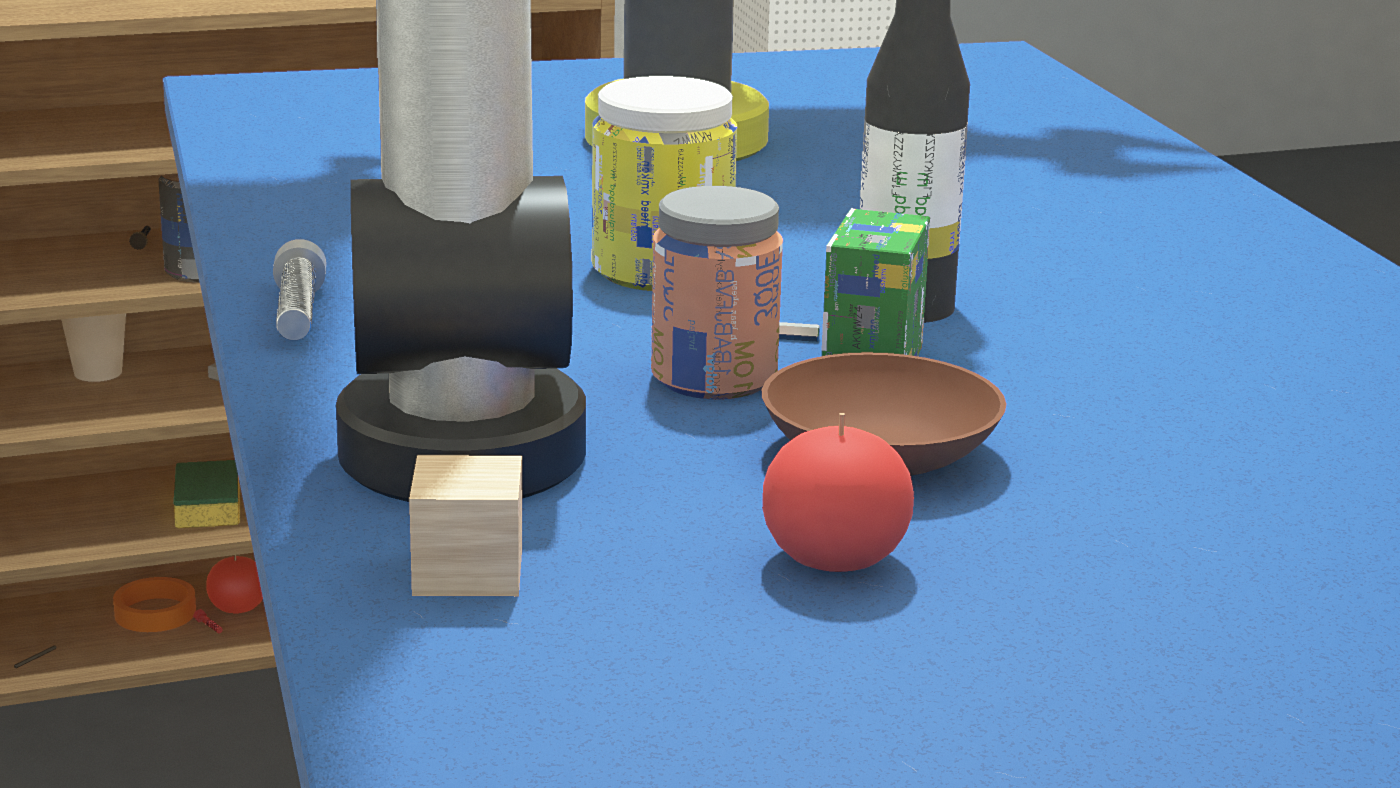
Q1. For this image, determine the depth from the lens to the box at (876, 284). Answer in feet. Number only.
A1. 4.0

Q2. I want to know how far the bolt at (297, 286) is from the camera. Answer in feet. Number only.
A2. 4.3

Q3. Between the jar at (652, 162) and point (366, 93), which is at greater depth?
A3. point (366, 93)

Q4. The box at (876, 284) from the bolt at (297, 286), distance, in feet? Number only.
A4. 1.1

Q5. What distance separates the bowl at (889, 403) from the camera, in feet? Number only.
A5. 4.0

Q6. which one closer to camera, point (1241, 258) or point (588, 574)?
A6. point (588, 574)

